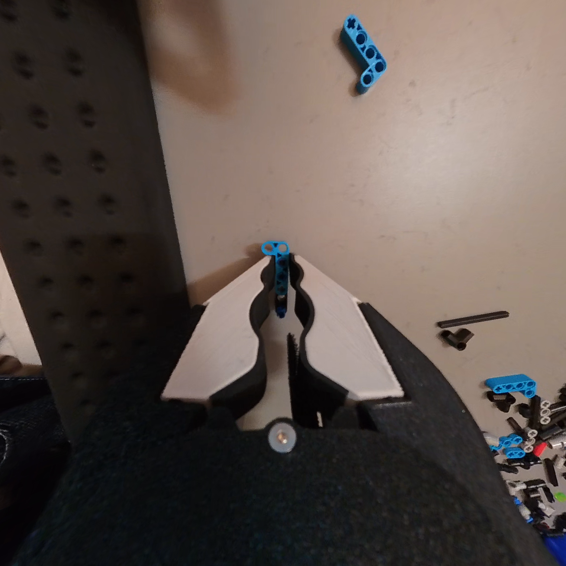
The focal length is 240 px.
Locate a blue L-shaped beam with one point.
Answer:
(278, 268)

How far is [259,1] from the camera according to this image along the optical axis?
4.95 inches

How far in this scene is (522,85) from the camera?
0.135 m

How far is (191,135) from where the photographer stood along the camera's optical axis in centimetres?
14.3

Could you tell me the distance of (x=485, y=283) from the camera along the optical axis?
16.7cm

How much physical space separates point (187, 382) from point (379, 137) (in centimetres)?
16.0

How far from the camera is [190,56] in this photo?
0.132 m

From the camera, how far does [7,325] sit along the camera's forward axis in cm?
20.2

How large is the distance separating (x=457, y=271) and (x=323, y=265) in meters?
0.092

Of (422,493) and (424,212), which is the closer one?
(422,493)

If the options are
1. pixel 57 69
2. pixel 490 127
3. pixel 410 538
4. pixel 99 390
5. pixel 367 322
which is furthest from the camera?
pixel 99 390

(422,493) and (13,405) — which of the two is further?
(13,405)

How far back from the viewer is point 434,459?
5.1cm

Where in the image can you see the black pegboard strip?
(74, 180)

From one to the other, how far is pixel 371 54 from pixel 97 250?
0.186m

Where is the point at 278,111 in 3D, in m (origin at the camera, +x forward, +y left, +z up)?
(0.140, 0.003, 0.099)

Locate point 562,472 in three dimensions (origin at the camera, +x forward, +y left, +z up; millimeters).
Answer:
(213, -247, -167)

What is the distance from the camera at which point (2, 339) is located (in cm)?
21.7

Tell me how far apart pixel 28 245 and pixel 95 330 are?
0.196ft
